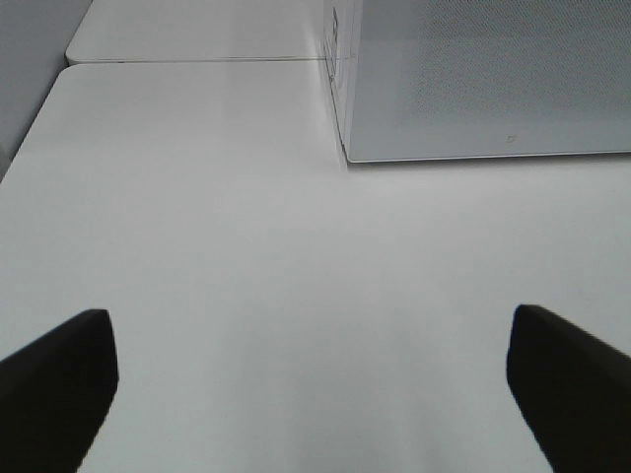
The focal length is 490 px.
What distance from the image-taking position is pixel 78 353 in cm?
10.1

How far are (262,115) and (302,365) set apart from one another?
29.5 cm

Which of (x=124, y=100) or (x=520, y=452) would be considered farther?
(x=124, y=100)

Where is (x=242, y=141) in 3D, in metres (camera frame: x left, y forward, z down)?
(0.073, 0.494, -0.075)

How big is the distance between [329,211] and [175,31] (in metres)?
0.410

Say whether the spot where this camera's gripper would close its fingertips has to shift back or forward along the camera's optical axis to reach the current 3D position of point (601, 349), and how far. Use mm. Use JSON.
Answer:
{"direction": "back", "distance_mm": 25}

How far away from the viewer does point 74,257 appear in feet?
1.271

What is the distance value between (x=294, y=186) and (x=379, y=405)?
21.1 cm

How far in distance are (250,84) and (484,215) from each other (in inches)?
12.20

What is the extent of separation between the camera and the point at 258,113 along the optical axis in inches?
20.82

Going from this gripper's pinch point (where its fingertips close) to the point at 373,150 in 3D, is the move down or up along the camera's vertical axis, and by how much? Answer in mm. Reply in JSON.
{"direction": "up", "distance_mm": 92}

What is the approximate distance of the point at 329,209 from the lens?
424 millimetres

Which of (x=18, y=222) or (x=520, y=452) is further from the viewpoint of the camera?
(x=18, y=222)

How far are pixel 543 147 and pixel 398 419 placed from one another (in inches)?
11.75

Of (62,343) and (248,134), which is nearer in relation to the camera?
(62,343)

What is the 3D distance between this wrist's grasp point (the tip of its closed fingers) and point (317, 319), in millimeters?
228

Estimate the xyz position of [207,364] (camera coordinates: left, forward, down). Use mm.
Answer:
(70, 321, 98)

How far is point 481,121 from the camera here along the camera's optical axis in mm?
437

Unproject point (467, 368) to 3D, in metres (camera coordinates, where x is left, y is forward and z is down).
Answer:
(-0.101, 0.322, 0.101)

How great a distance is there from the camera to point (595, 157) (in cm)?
45.7

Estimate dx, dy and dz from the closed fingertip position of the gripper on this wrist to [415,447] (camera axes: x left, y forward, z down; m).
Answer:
(-0.059, 0.163, 0.103)

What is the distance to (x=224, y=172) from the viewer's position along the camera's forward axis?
46.0 centimetres

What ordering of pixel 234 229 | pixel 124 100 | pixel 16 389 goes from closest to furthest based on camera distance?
1. pixel 16 389
2. pixel 234 229
3. pixel 124 100

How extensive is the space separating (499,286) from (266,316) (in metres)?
0.174

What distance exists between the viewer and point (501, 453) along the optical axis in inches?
11.09

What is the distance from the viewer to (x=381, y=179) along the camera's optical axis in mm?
450

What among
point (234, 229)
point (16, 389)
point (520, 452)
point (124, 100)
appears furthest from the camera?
point (124, 100)
